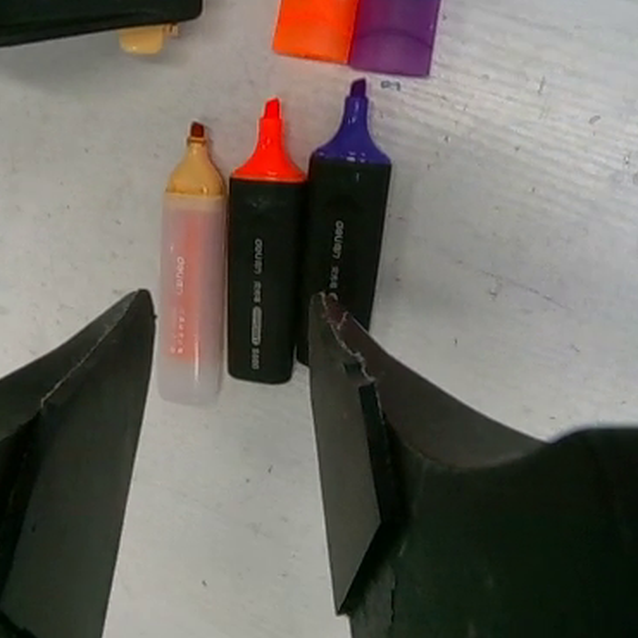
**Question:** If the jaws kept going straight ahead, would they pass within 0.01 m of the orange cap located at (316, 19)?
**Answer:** No

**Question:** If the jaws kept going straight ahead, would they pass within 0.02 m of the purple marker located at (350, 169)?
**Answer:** No

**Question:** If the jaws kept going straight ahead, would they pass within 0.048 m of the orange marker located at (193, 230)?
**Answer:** No

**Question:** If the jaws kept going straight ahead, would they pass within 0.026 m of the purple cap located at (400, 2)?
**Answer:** No

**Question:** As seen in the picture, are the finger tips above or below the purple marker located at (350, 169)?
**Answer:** Below

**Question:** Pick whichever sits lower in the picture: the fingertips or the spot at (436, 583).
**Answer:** The spot at (436, 583)

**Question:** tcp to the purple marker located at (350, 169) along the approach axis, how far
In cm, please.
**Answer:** ~7.4 cm

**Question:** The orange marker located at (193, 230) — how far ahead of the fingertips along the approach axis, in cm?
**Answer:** ~7.1 cm

